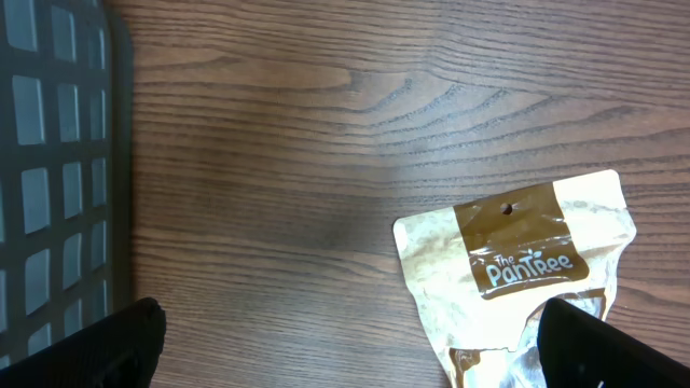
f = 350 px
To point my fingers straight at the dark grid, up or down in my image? Nudge it up.
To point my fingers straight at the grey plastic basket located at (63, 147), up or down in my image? Nudge it up.
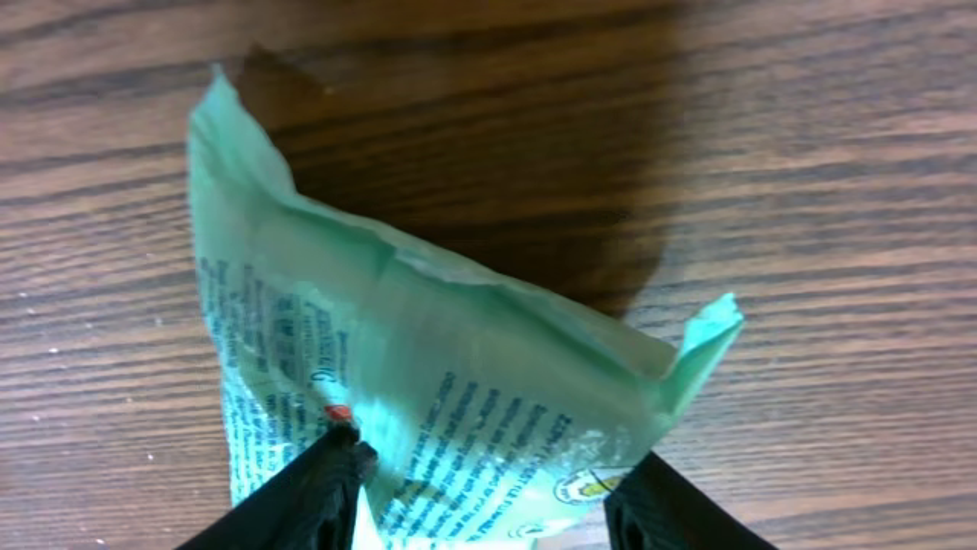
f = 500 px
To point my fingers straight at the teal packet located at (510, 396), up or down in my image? Nudge it up.
